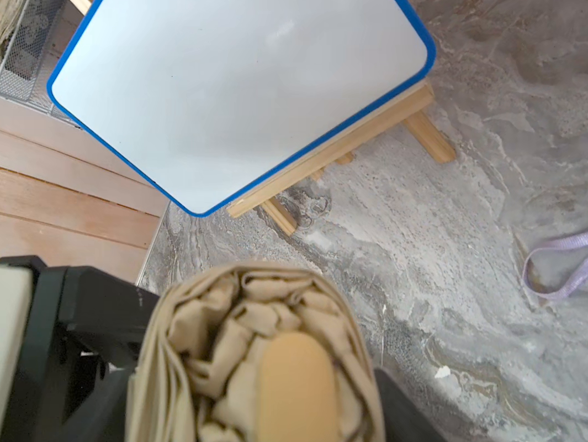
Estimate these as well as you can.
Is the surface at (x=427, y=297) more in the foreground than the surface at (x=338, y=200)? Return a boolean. true
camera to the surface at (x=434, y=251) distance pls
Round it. around 0.34 m
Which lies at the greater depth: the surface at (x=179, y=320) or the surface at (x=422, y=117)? the surface at (x=422, y=117)
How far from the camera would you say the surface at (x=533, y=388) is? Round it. around 0.28 m
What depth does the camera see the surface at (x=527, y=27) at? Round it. around 0.33 m
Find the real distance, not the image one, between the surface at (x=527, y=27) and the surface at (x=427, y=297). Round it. around 0.23 m
